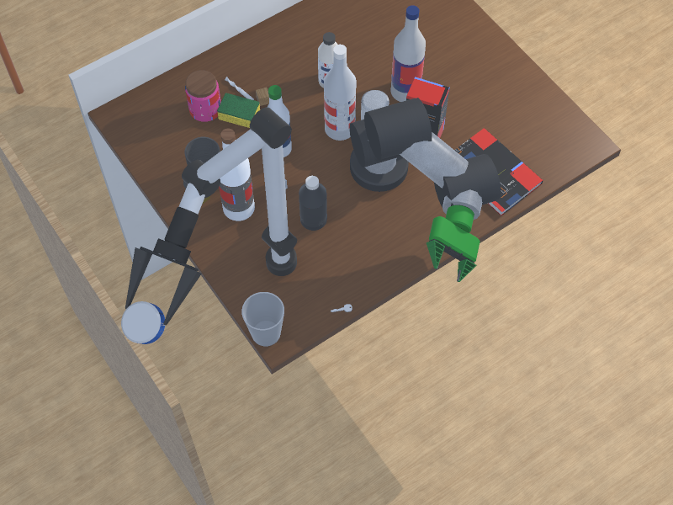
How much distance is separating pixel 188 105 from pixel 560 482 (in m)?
1.540

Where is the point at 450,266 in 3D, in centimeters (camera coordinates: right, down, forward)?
(37.0, 4.5, 356.3)

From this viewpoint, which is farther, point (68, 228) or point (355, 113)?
point (68, 228)

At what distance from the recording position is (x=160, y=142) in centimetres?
271.0

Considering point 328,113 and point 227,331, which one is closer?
point 328,113

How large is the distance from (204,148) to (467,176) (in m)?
0.654

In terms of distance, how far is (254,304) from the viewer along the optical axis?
2403 millimetres

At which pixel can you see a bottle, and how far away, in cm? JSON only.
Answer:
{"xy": [236, 186], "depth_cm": 247.0}

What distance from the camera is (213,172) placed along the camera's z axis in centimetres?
219.3

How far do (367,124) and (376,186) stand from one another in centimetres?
25.6

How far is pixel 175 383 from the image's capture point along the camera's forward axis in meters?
3.366

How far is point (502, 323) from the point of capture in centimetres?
346.3

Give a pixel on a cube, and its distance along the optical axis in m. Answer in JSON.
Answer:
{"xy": [262, 96], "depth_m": 2.742}

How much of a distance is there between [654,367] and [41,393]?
74.20 inches

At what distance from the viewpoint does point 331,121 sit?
265.3 centimetres

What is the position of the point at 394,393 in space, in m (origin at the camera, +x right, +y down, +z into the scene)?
(0.176, 0.430, 3.349)

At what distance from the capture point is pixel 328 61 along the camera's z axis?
8.833 feet

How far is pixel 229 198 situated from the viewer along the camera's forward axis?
2.515m

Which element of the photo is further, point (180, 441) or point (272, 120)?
point (180, 441)
